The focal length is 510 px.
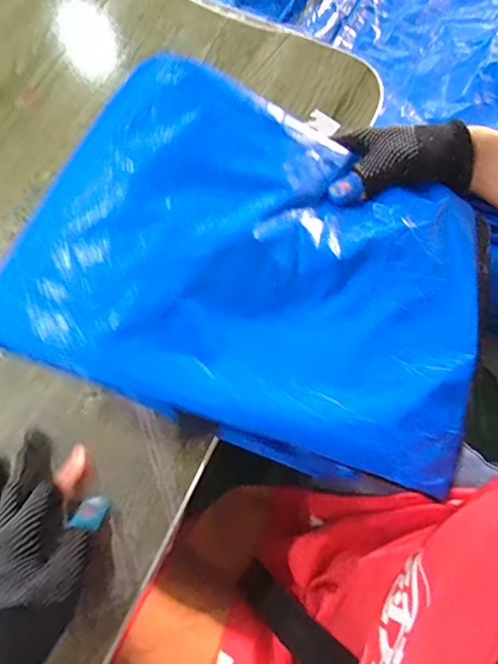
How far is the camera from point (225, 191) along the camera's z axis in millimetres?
339

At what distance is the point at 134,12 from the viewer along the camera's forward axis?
0.55m

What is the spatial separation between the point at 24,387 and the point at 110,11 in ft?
1.41

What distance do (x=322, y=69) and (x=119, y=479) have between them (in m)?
0.46

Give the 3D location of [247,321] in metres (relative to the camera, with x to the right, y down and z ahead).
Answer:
(-0.001, -0.008, 0.330)

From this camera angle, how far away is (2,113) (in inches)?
20.40

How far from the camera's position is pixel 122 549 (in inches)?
16.22

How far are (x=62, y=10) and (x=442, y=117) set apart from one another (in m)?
0.59

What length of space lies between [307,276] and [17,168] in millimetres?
338

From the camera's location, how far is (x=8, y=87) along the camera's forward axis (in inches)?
20.68

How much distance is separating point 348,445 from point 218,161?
0.668 feet

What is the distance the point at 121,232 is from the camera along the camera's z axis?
0.33m

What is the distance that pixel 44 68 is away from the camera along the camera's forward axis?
1.753 feet

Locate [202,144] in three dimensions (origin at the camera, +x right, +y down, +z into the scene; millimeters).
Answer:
(-32, -130, 341)

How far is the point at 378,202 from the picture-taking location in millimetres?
371

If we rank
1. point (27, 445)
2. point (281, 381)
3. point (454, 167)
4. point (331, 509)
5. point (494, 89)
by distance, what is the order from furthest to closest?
1. point (494, 89)
2. point (331, 509)
3. point (27, 445)
4. point (454, 167)
5. point (281, 381)

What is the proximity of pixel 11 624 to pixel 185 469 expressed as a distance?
14.5 cm

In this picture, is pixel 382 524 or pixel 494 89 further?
pixel 494 89

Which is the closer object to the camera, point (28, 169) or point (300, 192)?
point (300, 192)

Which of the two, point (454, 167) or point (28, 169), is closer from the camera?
point (454, 167)

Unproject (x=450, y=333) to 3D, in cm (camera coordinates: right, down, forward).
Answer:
(13.7, 0.0, 34.9)

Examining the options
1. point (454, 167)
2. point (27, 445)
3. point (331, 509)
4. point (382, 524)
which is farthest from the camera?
point (331, 509)

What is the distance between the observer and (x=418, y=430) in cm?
32.8
